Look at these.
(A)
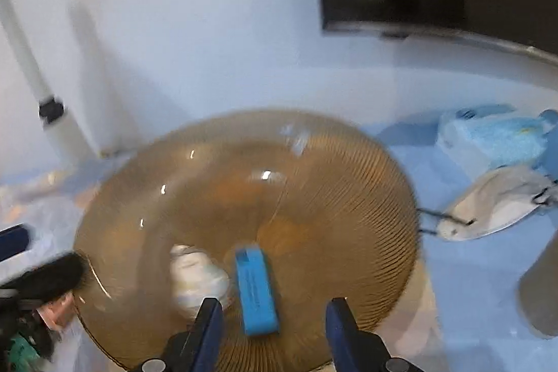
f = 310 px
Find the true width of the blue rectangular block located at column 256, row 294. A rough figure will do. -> Around 3 cm across.
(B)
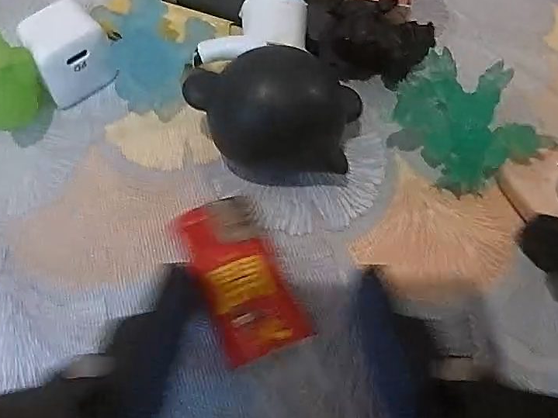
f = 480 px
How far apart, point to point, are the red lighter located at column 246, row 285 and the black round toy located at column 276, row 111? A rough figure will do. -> Around 5 cm.
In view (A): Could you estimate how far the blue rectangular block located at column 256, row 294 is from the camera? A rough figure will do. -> Close to 24 cm.
